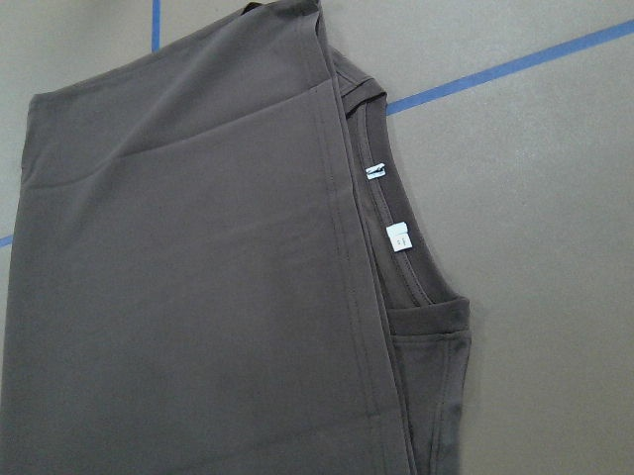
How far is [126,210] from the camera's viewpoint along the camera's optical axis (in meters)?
0.41

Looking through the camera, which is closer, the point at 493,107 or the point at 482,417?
the point at 482,417

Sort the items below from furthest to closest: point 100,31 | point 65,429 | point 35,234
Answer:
point 100,31 → point 35,234 → point 65,429

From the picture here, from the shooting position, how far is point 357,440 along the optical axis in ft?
0.89

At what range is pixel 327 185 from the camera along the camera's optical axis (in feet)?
1.11

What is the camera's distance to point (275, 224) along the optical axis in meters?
0.34

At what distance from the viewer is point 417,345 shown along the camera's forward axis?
0.914 feet

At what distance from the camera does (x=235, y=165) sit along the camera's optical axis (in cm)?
37.9

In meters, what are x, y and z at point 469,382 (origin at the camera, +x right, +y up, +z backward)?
(0.086, -0.084, -0.263)

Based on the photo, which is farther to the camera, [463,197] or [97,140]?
[97,140]

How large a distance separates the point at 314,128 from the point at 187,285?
0.519 feet

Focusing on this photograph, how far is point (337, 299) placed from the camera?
306 mm

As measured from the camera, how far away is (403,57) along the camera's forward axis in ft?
1.17

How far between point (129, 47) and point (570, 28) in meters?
0.42

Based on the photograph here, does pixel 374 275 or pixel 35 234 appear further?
pixel 35 234

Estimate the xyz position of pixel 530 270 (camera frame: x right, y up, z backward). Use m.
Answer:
(0.126, -0.021, -0.271)

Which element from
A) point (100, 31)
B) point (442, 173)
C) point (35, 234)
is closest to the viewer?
point (442, 173)

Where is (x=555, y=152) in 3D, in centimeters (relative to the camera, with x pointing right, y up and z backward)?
(15.0, 5.3, -29.0)

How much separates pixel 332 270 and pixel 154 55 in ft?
1.04

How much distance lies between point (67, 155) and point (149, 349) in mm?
240

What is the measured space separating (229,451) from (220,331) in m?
0.08

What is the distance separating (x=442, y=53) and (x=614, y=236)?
7.04 inches

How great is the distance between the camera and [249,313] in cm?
32.7
